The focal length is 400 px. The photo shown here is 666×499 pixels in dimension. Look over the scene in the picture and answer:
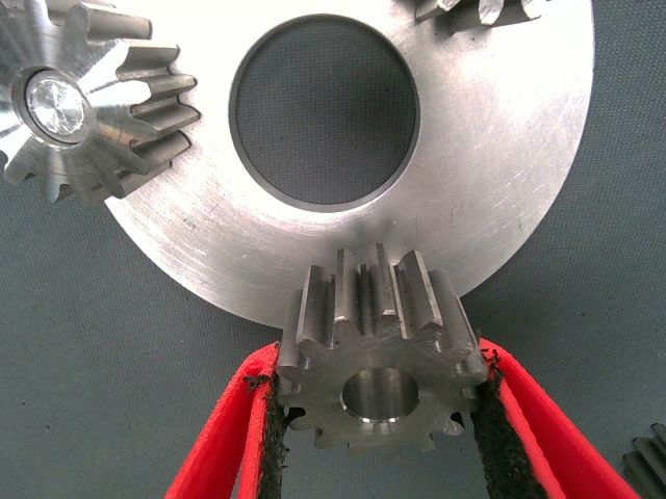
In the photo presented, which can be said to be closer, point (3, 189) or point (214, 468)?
point (214, 468)

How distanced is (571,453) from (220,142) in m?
0.103

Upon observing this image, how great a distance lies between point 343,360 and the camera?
7.5 centimetres

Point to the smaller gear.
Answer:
(378,359)

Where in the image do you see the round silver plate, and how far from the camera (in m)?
(501,209), 0.115 m

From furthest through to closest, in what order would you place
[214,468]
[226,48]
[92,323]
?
[92,323] > [226,48] > [214,468]

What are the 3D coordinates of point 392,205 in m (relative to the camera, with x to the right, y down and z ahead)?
(0.015, -0.011, 0.115)

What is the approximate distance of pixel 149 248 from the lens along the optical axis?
12.1 centimetres

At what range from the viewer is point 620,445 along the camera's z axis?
166 mm

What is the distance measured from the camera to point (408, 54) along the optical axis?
0.099 metres

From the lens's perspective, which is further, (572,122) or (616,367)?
(616,367)

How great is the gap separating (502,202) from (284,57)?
2.83 inches

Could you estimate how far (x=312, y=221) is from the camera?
11.8cm

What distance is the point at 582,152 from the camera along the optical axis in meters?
0.114

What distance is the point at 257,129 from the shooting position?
0.371 feet

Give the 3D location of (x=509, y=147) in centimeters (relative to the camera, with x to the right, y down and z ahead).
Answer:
(4.6, -2.6, 10.7)

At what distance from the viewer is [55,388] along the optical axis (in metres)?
0.158

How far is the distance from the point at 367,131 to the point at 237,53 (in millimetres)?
39

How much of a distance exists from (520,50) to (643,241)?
7.7cm
